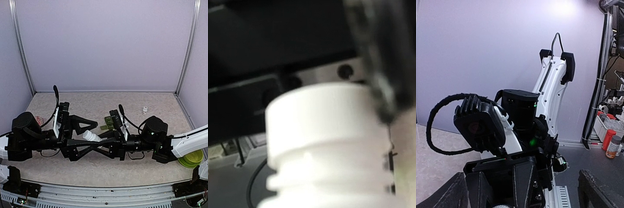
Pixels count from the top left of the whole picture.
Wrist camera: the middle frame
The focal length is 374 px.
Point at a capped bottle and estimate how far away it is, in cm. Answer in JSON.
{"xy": [331, 158], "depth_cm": 6.9}
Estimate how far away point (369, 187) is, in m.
0.069
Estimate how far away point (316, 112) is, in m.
0.074
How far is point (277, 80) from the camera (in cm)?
12.2
